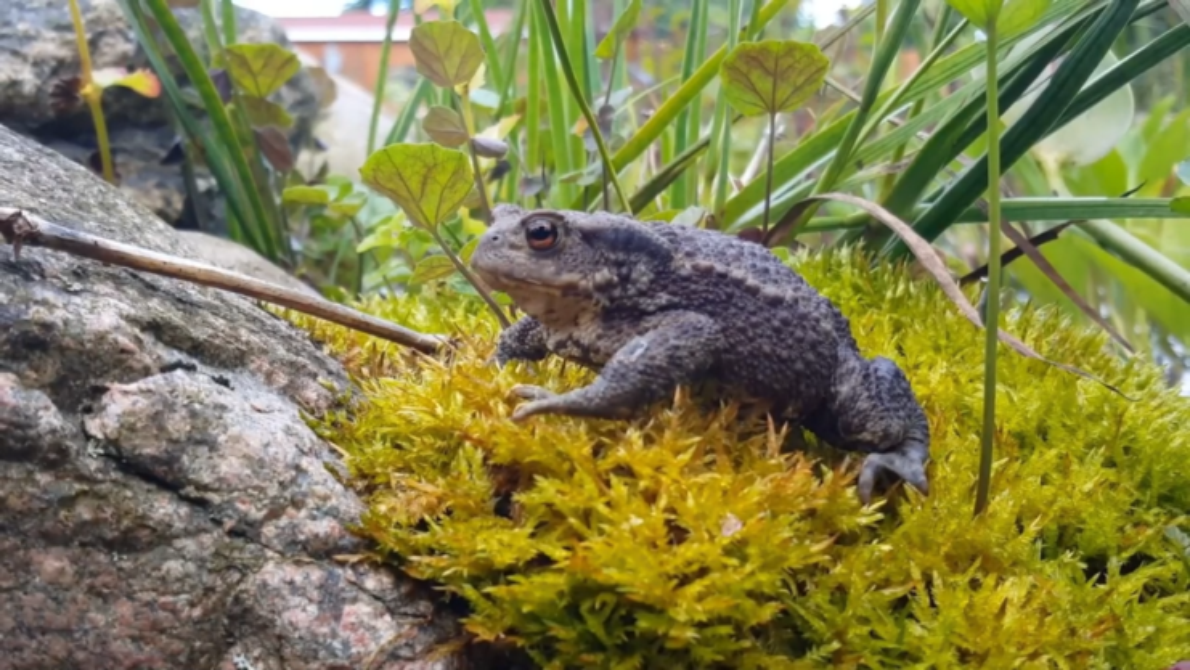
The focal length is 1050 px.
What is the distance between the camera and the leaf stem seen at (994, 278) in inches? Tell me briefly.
Roughly 6.8 inches from the viewpoint.

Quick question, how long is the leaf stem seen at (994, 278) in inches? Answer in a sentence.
That's around 3.3 inches.

